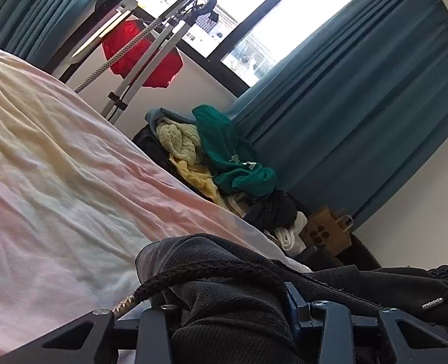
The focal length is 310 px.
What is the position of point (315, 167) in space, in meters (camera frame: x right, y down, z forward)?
(0.565, -0.099, 1.875)

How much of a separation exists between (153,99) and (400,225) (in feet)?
5.89

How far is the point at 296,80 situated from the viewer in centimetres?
168.2

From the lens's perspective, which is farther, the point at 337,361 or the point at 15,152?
the point at 15,152

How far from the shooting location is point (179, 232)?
58.2 centimetres

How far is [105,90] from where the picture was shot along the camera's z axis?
1.54 m

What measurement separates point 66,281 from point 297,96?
1.66 meters

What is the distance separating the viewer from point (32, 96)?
0.49 metres

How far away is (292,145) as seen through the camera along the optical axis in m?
1.86

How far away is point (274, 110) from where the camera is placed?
1754 millimetres

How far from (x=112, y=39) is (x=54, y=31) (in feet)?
1.75

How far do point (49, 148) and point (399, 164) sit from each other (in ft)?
7.22

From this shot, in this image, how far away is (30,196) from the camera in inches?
14.01

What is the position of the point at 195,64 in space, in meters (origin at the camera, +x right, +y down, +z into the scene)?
(-0.175, -0.694, 1.726)

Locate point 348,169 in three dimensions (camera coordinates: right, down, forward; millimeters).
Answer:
(839, -94, 1986)

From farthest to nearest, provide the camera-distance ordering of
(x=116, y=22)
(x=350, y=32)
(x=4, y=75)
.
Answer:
1. (x=350, y=32)
2. (x=116, y=22)
3. (x=4, y=75)

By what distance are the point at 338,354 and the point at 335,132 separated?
191.9 cm

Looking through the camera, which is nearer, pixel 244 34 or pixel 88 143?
pixel 88 143

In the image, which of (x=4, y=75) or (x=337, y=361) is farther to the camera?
(x=4, y=75)

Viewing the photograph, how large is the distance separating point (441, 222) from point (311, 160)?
95.5 centimetres

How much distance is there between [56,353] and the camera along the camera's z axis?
62 millimetres

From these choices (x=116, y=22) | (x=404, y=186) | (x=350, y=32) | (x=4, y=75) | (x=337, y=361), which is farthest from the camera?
(x=404, y=186)

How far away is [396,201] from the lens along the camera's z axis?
2.01 metres
